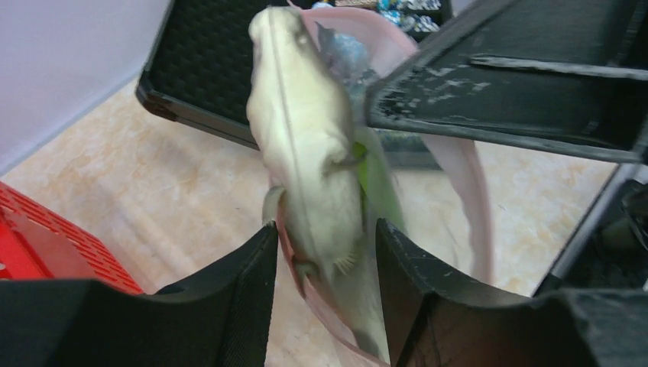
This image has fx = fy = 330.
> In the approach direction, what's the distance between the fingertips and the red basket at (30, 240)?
For the fingertips to be even with the red basket at (30, 240), the arm must advance 4.3 centimetres.
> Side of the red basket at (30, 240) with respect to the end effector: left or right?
To bring the tool in line with the red basket at (30, 240), nudge it left.
